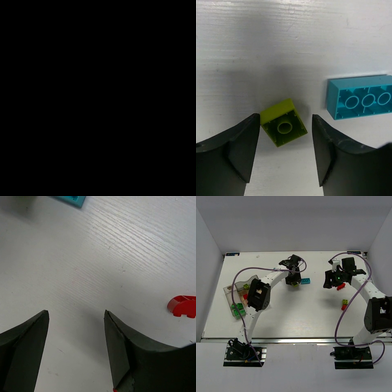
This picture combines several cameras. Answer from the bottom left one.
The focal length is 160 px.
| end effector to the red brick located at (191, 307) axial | 0.032 meters |
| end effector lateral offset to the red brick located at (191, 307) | 0.139 meters to the right |
